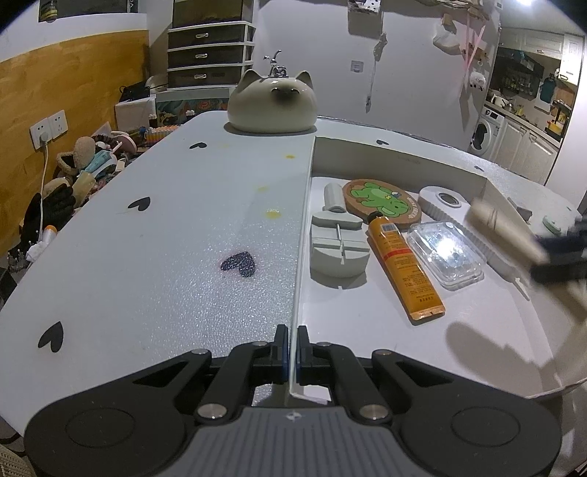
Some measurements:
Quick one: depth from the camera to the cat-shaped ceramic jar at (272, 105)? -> Depth: 16.5 inches.
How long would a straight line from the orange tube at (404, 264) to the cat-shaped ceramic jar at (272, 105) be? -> About 14.6 inches, straight-line.
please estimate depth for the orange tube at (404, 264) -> Its depth is about 8.5 inches.
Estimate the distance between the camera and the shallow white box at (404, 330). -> Roughly 7.3 inches from the viewpoint.
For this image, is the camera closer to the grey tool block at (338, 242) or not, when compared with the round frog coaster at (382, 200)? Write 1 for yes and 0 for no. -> 1
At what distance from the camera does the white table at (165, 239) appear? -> Approximately 9.3 inches.
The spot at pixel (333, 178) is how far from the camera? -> About 13.4 inches.
